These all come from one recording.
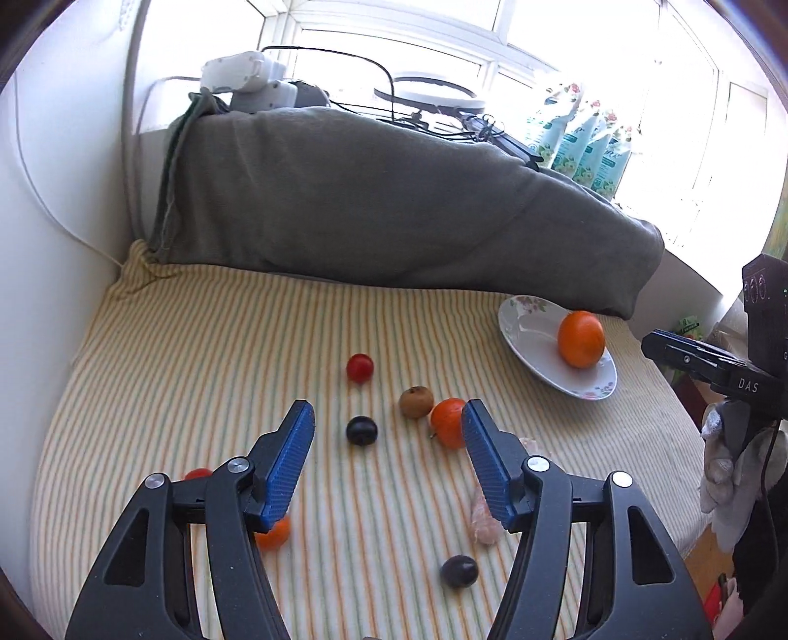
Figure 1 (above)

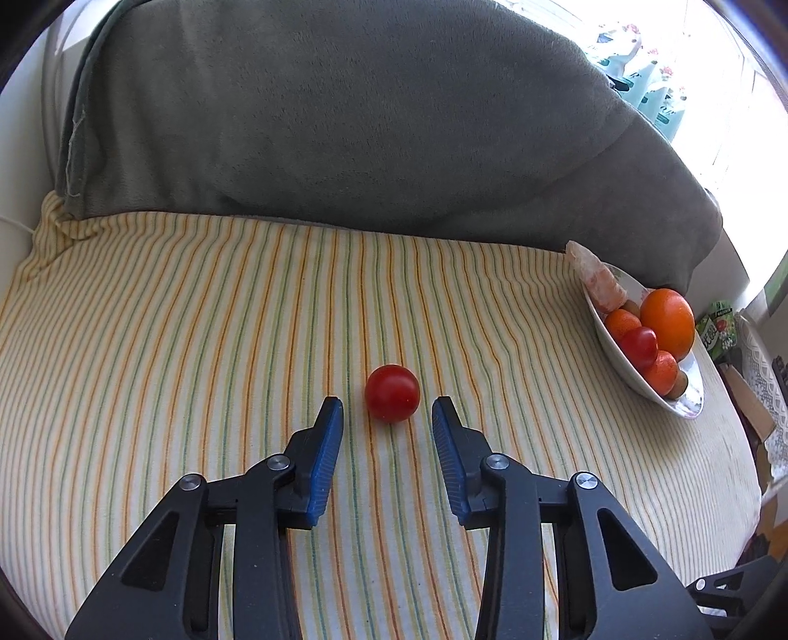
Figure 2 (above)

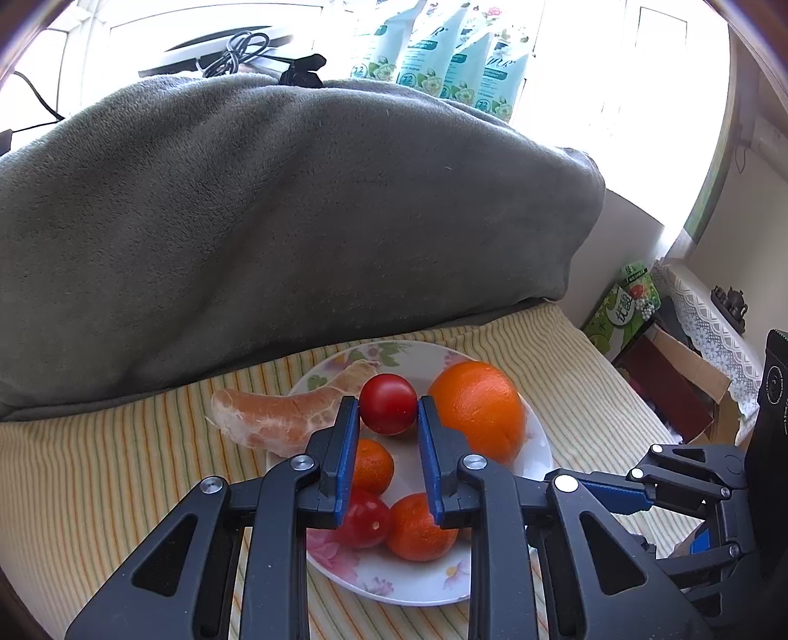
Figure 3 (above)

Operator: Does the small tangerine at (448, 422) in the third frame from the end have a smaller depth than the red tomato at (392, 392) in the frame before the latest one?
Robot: Nope
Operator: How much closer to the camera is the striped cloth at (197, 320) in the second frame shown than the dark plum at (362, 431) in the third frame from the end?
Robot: 0.073 m
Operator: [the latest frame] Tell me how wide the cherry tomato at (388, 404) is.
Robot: 0.023 m
